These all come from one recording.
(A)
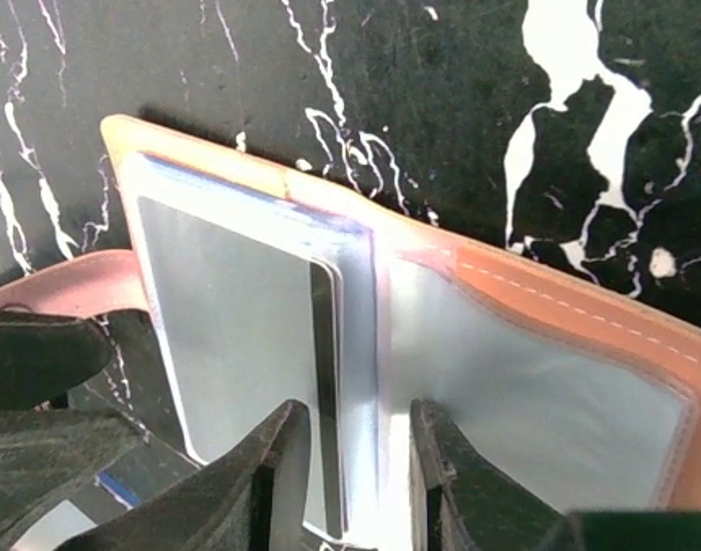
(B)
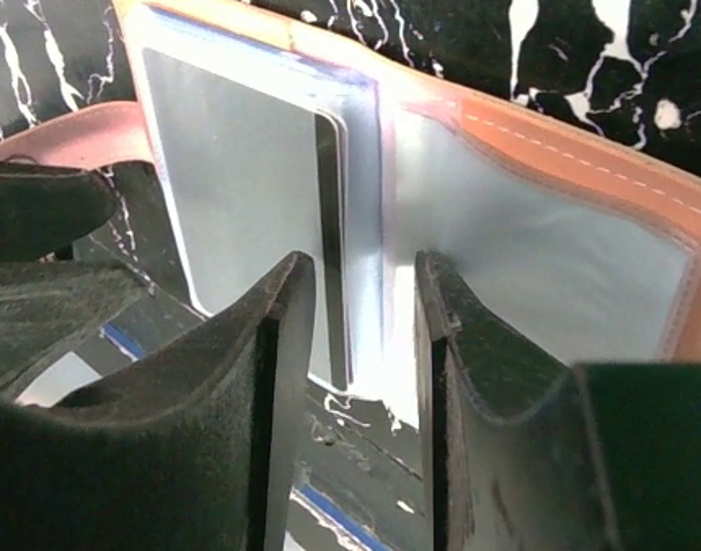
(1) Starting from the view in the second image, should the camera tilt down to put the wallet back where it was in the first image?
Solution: no
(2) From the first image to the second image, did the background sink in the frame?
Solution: no
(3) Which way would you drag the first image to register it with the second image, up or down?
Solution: up
